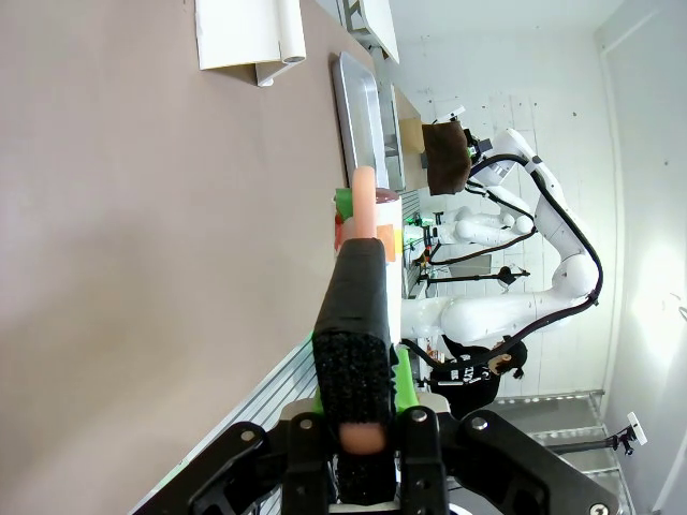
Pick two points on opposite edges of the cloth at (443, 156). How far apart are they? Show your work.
Real size ≈ 9.2 cm
Edge pixels: (426, 159), (469, 154)
Apparent size = √((469 − 426)² + (159 − 154)²) = 43 px
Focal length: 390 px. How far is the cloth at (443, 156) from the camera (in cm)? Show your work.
Depth = focal length × real size ÷ apparent size = 390 × 9.2 ÷ 43 = 83.4 cm
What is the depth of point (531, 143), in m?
3.676
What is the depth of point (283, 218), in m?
0.510
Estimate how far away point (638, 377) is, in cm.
313.4
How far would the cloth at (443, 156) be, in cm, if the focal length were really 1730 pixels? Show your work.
Depth = focal length × real size ÷ apparent size = 1730 × 9.2 ÷ 43 = 370.1 cm
